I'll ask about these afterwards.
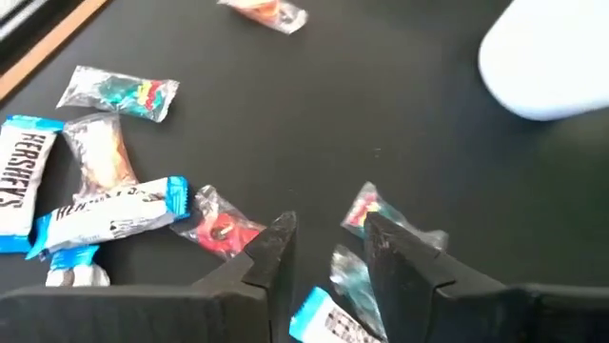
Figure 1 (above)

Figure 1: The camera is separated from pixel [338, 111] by 261 mm.
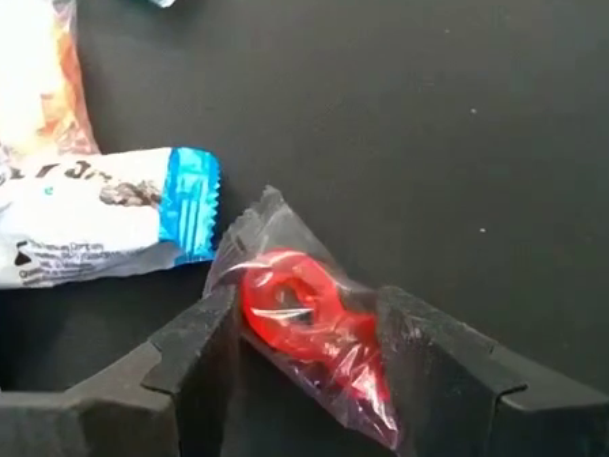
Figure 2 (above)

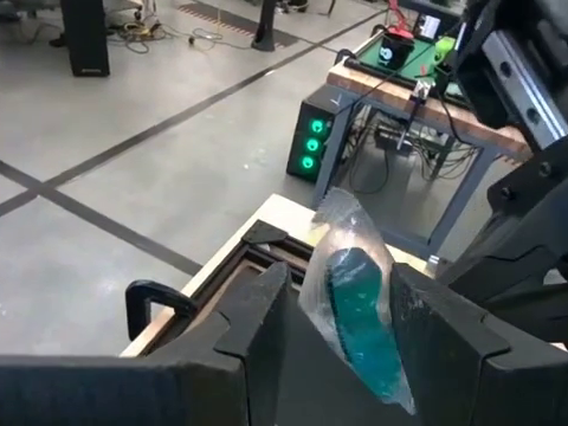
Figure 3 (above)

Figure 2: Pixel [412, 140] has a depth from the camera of 119 mm.
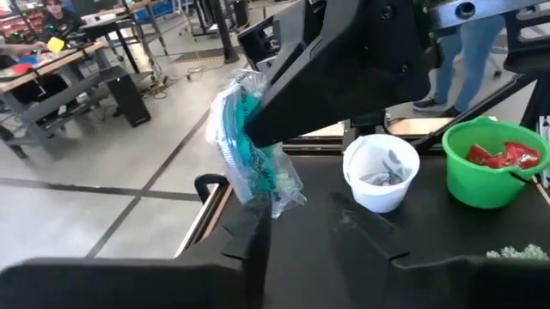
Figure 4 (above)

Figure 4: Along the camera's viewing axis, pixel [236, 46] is 4872 mm out.
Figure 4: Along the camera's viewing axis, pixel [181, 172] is 2383 mm out.
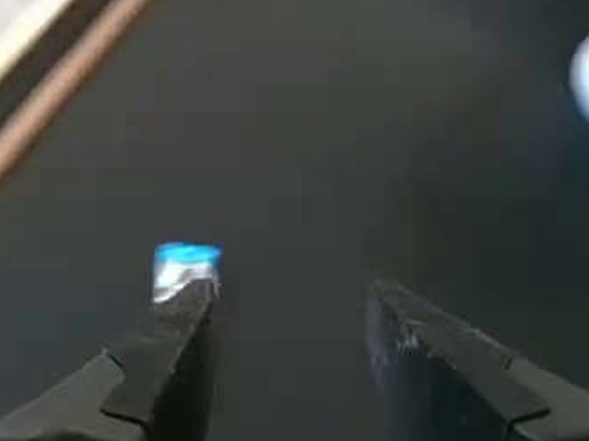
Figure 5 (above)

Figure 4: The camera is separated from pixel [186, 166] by 2452 mm.
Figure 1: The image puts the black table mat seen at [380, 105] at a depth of 270 mm.
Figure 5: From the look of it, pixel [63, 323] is 332 mm from the camera.
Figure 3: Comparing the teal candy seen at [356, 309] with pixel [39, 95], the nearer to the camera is the teal candy seen at [356, 309].
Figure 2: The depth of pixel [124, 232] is 89 mm.
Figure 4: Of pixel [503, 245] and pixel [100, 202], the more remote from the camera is pixel [100, 202].
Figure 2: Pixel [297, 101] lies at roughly 119 mm from the camera.
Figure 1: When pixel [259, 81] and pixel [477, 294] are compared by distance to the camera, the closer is pixel [477, 294].
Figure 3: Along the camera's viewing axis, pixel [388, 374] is 100 mm out.
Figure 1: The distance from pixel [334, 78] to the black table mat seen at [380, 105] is 47 mm.
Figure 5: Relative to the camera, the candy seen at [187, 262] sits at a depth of 352 mm.
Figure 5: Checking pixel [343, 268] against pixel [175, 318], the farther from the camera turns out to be pixel [343, 268].
